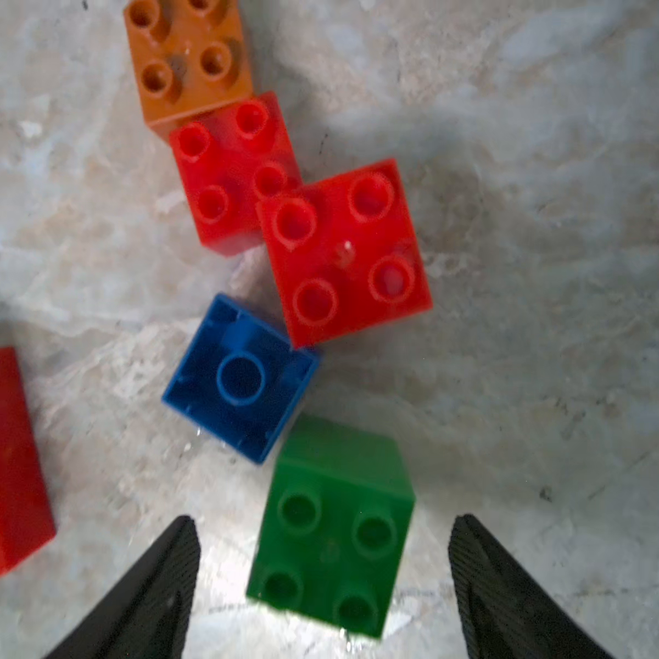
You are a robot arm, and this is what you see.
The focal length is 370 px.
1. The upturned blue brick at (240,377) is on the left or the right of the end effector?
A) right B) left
B
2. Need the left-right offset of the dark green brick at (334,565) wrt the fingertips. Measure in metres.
0.004 meters to the right.
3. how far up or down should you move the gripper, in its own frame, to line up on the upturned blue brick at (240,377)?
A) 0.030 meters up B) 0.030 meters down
A
